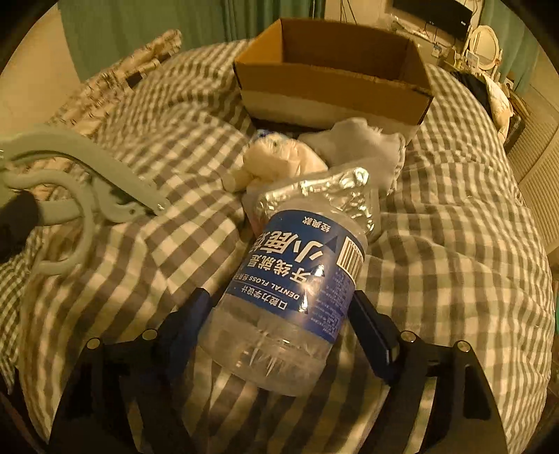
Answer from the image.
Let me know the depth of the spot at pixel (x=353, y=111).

Roughly 7.6 in.

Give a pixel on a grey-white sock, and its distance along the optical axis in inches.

(x=363, y=143), 6.8 in

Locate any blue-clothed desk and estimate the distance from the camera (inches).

I can't tell, because I don't see any blue-clothed desk.

